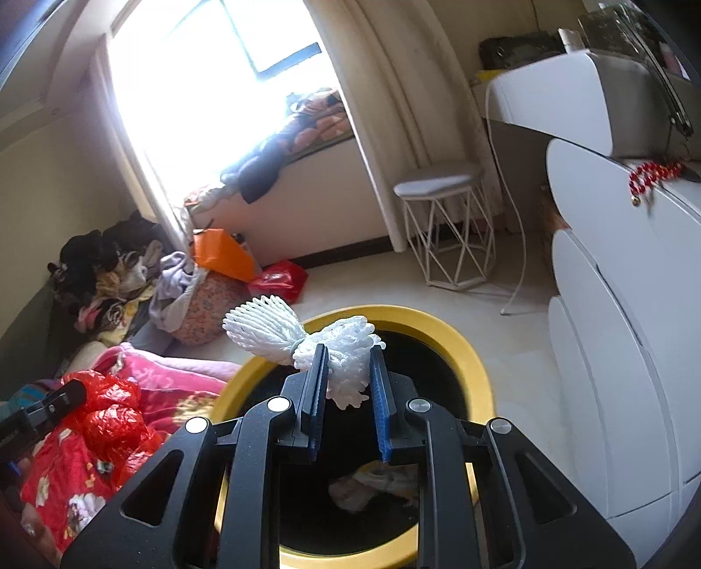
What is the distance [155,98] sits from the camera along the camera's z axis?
1.372m

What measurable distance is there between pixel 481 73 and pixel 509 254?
780 mm

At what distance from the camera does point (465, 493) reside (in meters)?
0.042

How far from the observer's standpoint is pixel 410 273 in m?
1.234

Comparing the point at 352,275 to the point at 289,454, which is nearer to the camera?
the point at 289,454

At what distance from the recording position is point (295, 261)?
167.9cm

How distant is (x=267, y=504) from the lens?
0.042m

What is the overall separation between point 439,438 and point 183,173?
2.264 meters

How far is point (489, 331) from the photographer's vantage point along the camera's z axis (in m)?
0.792

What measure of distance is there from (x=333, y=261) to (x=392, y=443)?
1.562 meters

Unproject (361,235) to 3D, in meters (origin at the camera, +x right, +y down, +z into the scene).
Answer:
(0.069, -0.287, 1.462)

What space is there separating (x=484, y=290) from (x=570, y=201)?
632mm

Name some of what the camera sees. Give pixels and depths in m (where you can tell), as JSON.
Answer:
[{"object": "white foam net sleeve", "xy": [302, 337]}, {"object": "yellow-rimmed bin", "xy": [443, 333], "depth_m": 0.220}]

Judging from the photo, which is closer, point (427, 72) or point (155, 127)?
point (427, 72)

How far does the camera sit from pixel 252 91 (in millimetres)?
1620

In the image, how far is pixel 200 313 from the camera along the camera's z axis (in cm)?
135.0

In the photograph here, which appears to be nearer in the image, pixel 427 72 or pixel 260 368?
pixel 260 368

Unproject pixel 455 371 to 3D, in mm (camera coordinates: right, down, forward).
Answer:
(85, 68, 196)
